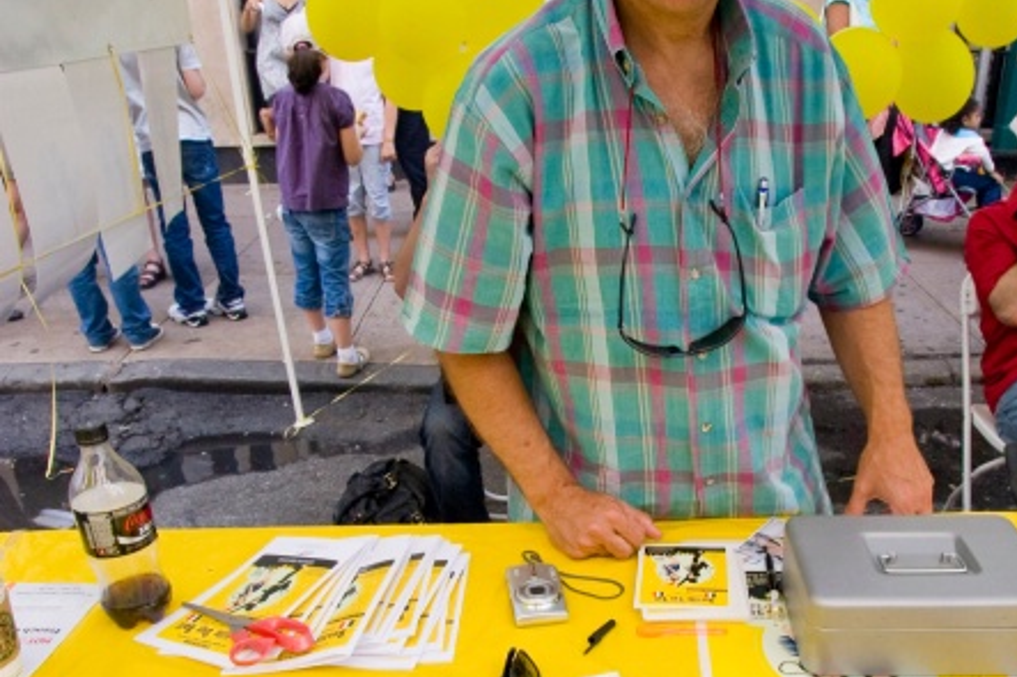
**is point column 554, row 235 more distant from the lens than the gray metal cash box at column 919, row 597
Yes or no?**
yes

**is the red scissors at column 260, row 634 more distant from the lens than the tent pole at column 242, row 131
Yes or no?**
no

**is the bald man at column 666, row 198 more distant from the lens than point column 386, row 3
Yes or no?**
no

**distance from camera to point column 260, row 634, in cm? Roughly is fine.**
134 centimeters

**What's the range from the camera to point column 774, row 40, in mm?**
1498 millimeters

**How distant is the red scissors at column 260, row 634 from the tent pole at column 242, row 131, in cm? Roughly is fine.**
209 centimeters

